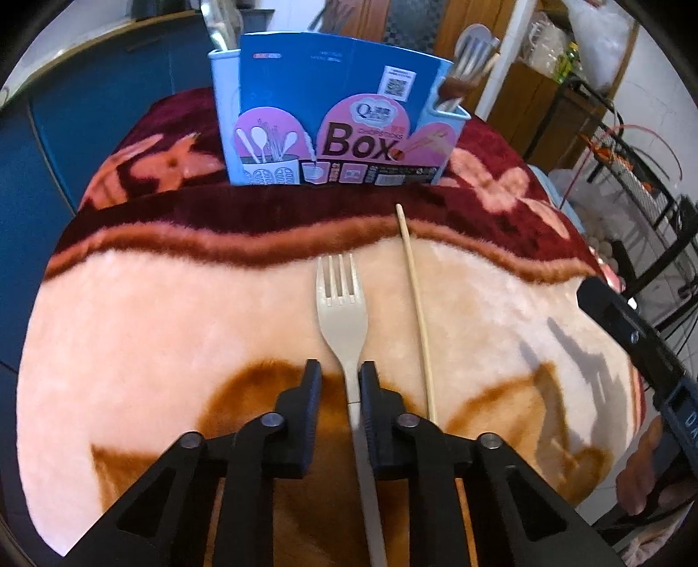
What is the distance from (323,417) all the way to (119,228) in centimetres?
19.8

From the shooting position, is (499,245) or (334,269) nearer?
(334,269)

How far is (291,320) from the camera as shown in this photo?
135 mm

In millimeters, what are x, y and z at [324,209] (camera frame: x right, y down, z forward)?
(-13, -60, 175)

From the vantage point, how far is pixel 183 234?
15.2 centimetres

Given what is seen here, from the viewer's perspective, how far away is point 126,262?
0.136 m

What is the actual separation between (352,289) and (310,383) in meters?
0.059

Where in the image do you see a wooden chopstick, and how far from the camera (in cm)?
(416, 297), 14.8 cm

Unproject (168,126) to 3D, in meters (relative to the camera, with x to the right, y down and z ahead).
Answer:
(-0.217, -0.214, 0.231)

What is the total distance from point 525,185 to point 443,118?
211 millimetres

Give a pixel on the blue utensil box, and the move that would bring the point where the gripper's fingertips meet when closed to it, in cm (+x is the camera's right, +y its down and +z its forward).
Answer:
(336, 117), offset (-0.4, -14.8, 1.1)

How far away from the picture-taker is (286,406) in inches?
3.50

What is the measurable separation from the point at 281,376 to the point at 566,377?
0.188 meters

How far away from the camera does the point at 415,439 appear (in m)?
0.070

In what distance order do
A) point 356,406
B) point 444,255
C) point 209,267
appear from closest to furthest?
point 356,406 → point 209,267 → point 444,255

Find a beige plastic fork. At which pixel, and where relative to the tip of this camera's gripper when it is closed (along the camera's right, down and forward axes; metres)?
(343, 305), offset (0.000, -0.031, 0.006)

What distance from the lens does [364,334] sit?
12.9 cm

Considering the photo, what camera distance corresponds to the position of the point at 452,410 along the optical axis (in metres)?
0.120

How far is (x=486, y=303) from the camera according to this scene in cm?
15.7

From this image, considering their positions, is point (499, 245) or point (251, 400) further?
point (499, 245)
